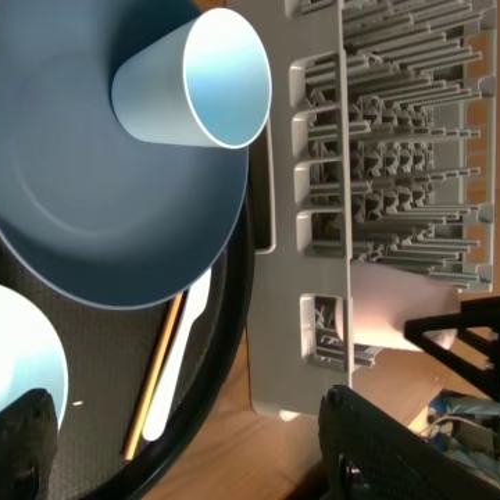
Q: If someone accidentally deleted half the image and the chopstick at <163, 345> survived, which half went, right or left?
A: right
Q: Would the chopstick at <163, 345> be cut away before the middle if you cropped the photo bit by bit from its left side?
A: yes
